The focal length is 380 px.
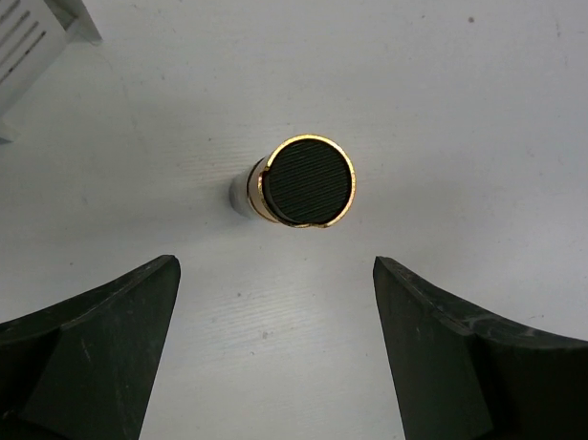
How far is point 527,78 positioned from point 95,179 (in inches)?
17.46

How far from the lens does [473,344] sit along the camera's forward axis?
0.228 feet

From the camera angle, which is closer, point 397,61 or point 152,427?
point 152,427

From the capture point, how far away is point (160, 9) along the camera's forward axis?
1.013 ft

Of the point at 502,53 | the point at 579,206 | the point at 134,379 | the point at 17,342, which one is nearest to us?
the point at 17,342

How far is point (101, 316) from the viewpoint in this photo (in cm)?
8.9

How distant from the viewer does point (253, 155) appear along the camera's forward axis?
1.092 feet

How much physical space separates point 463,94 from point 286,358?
317mm

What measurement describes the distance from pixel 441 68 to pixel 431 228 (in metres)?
0.162

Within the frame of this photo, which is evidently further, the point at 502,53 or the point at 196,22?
the point at 502,53

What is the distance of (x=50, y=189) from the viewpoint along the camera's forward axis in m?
0.292

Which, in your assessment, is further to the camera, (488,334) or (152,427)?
(152,427)

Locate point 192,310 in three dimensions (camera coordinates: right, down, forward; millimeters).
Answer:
(-88, 79, 323)

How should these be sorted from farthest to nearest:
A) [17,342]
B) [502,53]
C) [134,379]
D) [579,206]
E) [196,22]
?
1. [579,206]
2. [502,53]
3. [196,22]
4. [134,379]
5. [17,342]

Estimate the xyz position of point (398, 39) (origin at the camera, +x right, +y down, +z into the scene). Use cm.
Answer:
(10.1, -17.6, 36.5)

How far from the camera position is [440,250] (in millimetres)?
384

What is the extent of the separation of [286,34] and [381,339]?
0.301 m

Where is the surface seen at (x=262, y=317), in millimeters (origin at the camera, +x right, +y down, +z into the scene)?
(-29, 88, 339)

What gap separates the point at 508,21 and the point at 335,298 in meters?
0.343

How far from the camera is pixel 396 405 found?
1.236ft

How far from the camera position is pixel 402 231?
372 mm

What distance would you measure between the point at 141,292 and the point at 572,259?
48.3 centimetres

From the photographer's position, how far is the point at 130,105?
0.305 m
